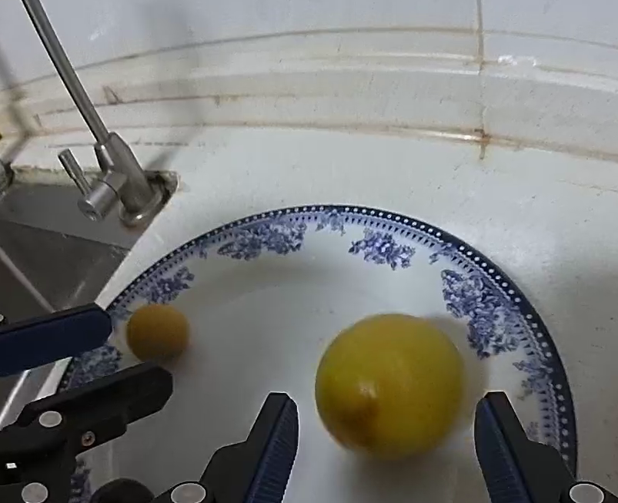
[request] Can you see whether the surface at (156, 351) or the surface at (141, 487) is farther from the camera?
[reply] surface at (156, 351)
[request] Can you see whether the surface at (93, 50) or the surface at (452, 82) is farther from the camera?
[reply] surface at (93, 50)
[request] Can you see whether the surface at (602, 42) or the surface at (88, 49) is farther from the camera?
[reply] surface at (88, 49)
[request] How far does the surface at (277, 250) lie from the point of view of this shot (centimeters)? Round it. Number only.
[reply] 23
[request] What's the distance between the surface at (156, 351) and the surface at (452, 82) (centimeters)? Round it. Number only.
[reply] 20
[request] In three-dimensional space, how far apart are the surface at (141, 487) and the surface at (277, 250) (centimeters)? Round it. Number only.
[reply] 12
